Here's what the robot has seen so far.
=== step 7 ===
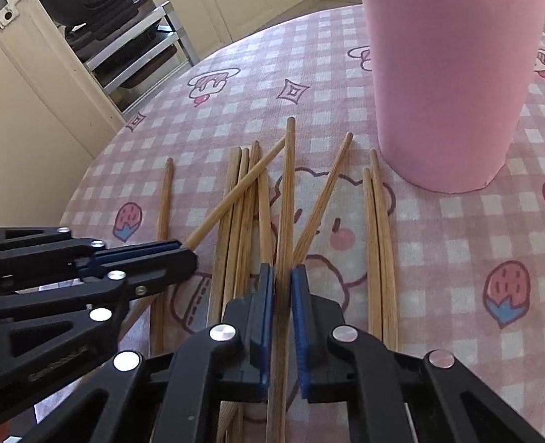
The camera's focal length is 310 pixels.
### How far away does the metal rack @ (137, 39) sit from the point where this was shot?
68.0 centimetres.

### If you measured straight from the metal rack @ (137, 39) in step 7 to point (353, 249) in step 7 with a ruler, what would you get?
83.8 centimetres.

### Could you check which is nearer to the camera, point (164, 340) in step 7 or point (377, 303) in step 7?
Point (377, 303) in step 7.

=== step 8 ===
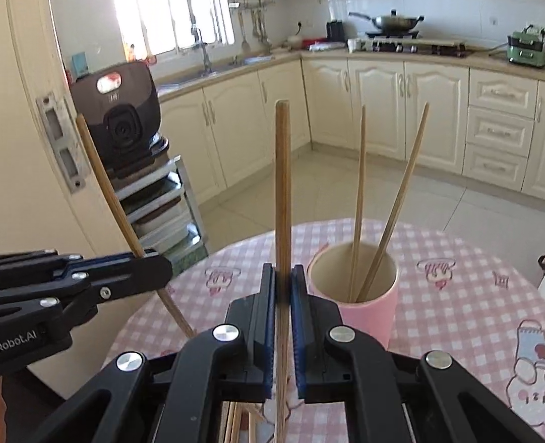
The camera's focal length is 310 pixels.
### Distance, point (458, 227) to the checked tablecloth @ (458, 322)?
131.9 centimetres.

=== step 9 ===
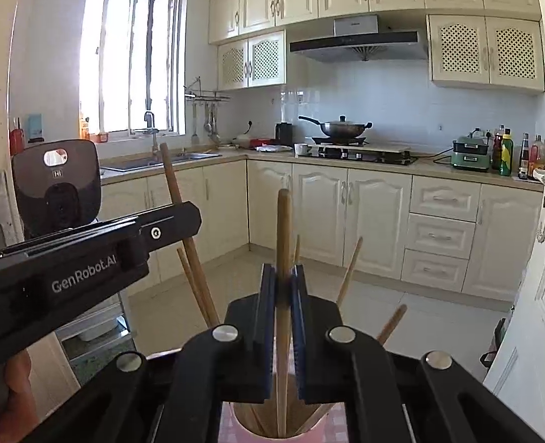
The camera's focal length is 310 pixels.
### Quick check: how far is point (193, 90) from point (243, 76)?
43.1 centimetres.

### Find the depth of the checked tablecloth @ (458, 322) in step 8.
29.5 centimetres.

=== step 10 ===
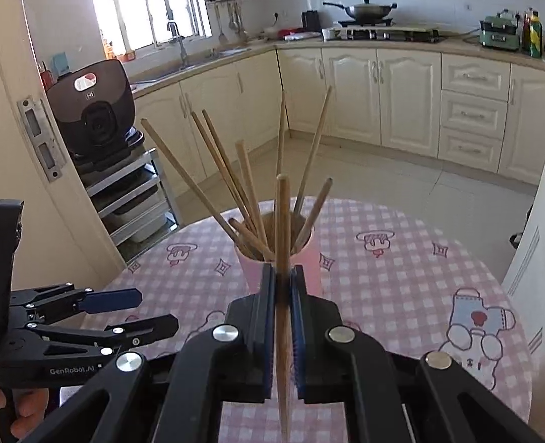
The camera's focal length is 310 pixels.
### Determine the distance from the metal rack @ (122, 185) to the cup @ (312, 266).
88.3 centimetres.

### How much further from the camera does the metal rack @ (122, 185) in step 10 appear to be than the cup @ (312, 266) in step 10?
67.0 centimetres.

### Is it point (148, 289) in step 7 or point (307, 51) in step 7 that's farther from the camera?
Point (307, 51) in step 7.

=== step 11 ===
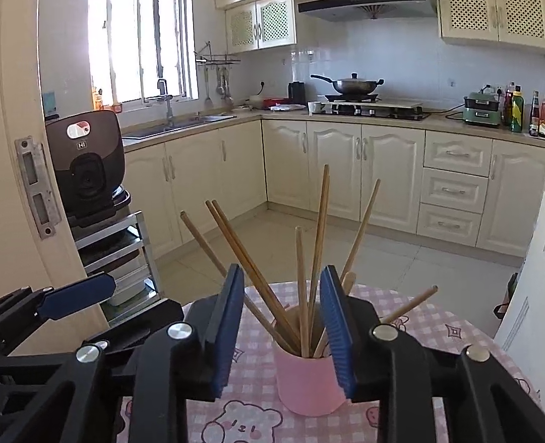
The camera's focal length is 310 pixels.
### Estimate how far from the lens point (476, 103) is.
138.6 centimetres.

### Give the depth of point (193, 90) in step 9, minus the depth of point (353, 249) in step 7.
225.9 centimetres.

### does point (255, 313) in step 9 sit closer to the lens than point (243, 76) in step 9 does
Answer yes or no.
Yes.

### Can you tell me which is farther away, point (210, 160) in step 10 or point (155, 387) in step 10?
Point (210, 160) in step 10.

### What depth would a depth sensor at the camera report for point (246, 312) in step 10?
9.5 centimetres.

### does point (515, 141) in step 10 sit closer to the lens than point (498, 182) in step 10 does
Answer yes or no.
Yes.

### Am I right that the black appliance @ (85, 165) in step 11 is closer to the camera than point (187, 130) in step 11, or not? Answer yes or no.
Yes.

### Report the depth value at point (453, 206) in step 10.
144.5 centimetres.

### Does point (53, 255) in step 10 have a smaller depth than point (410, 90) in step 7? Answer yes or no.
No.

